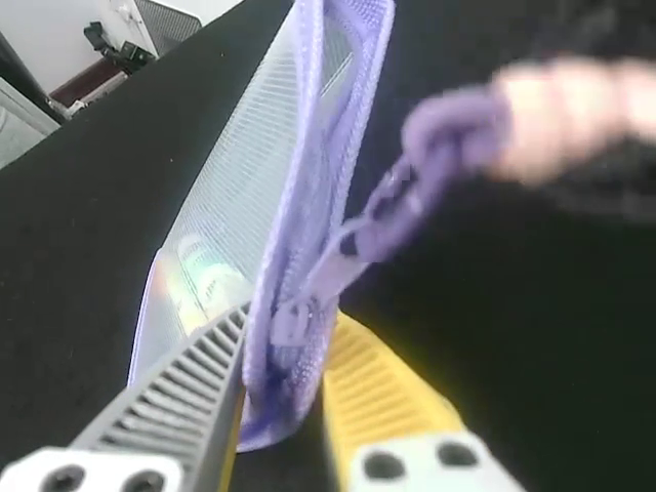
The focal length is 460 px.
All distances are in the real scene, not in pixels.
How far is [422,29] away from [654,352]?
0.321 meters

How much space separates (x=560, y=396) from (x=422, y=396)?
0.574 ft

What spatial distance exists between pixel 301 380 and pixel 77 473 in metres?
0.052

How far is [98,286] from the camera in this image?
12.52 inches

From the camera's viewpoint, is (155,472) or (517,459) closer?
(155,472)

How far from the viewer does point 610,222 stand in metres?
0.281

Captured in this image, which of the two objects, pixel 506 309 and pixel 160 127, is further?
pixel 160 127

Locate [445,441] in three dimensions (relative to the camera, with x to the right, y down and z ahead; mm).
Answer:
(22, 34, 79)

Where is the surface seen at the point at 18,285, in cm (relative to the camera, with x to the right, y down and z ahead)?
(-21.0, 3.2, 33.0)

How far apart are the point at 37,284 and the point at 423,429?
0.326m

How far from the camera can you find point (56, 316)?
310mm

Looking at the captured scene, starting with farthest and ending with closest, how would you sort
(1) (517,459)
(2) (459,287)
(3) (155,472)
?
1. (2) (459,287)
2. (1) (517,459)
3. (3) (155,472)

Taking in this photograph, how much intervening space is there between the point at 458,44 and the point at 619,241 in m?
0.220

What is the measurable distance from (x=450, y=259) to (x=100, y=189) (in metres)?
0.274

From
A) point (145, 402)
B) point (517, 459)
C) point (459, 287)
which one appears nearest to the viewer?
point (145, 402)

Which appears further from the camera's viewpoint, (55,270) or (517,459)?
(55,270)

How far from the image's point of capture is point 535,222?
0.954 feet

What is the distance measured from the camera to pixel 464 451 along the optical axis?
78 millimetres

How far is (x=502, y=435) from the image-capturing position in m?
0.225

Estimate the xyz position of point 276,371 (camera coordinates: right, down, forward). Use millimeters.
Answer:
(-10, 32, 113)

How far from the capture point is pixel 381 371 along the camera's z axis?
10.0cm

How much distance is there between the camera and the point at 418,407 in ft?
0.292

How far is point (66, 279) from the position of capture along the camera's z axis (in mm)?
327
